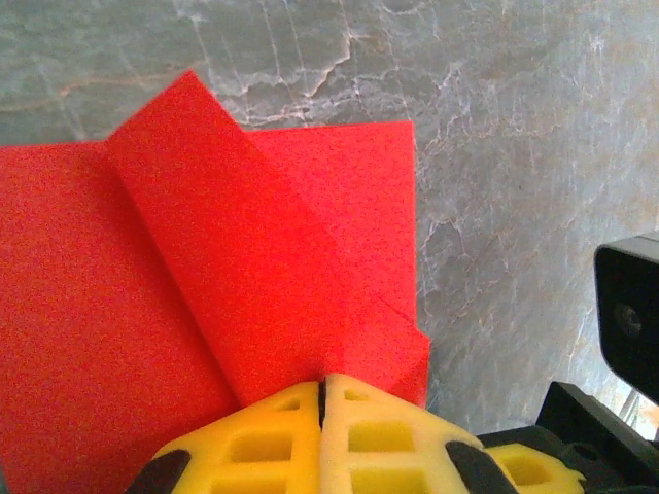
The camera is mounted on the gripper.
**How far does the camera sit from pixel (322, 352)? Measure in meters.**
0.090 m

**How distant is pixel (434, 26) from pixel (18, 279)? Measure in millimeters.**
114 mm

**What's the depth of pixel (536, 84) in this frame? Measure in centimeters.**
16.9 cm

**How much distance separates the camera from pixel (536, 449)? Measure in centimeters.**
11.7 cm

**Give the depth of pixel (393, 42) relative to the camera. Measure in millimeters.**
101 mm

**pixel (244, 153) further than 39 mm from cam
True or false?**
true

